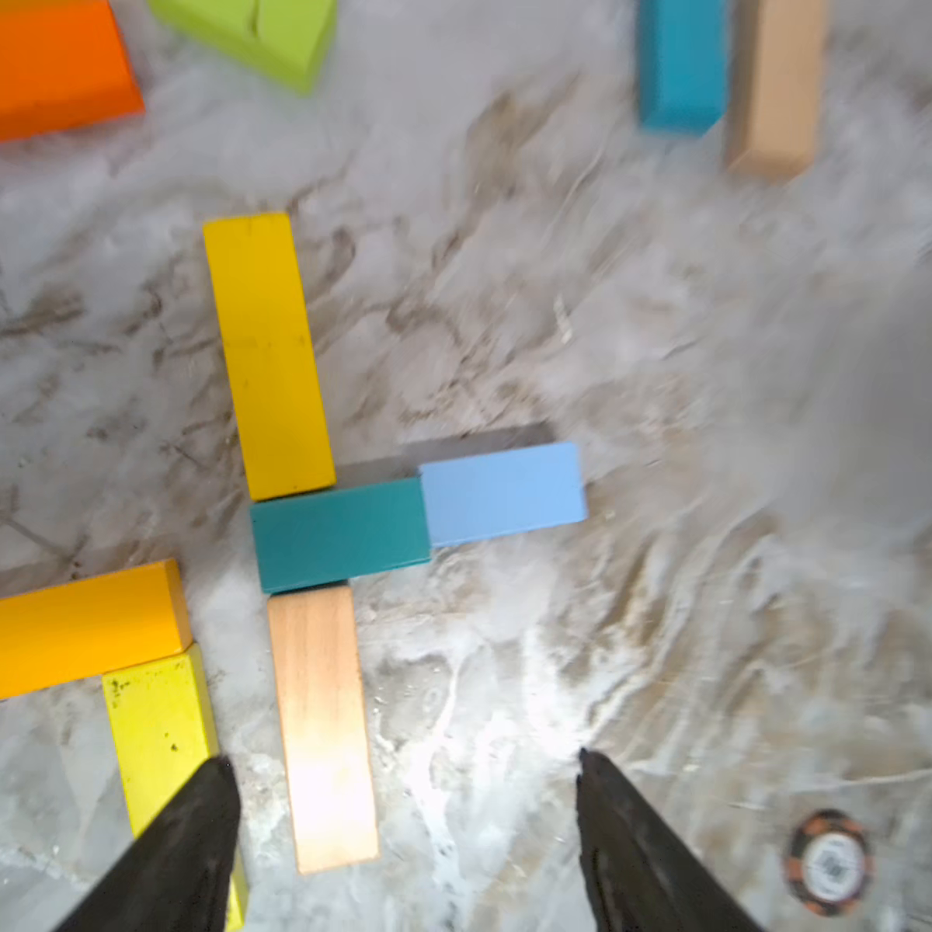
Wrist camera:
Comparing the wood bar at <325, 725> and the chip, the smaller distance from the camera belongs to the wood bar.
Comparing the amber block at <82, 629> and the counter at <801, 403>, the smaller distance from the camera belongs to the amber block.
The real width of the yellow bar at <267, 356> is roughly 2.9 cm.
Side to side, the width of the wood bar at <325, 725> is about 2.9 cm.
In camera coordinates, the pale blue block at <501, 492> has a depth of 19.0 cm.
